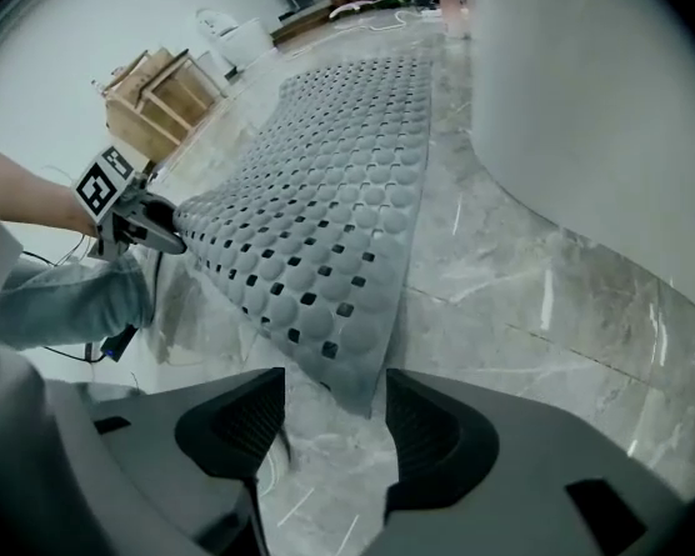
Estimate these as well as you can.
Query: Where in the image do you see the mat, and how far from the camera (in metres)?
Result: column 326, row 191, 0.163 m
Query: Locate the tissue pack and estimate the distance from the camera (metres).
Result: Tissue pack not found.
